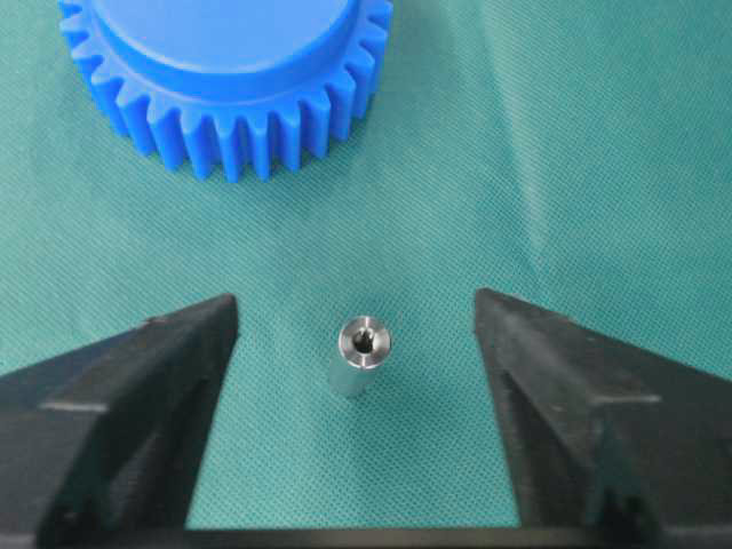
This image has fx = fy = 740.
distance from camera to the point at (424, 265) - 20.8 cm
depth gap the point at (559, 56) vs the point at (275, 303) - 3.0 cm
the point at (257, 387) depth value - 19.3 cm
